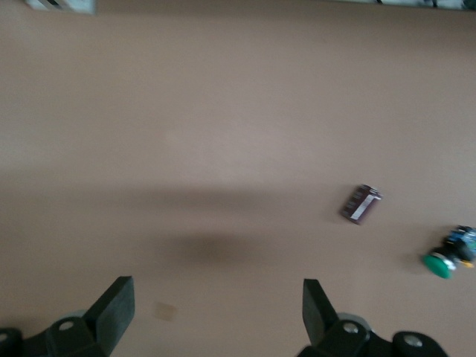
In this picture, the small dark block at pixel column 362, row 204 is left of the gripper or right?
right
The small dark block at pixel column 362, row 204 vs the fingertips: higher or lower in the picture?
higher
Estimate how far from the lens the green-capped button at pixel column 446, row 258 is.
~394mm
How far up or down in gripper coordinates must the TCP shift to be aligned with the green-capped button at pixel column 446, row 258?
down by 76mm
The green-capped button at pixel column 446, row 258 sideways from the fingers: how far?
right by 299mm
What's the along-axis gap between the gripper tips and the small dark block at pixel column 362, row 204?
~226mm
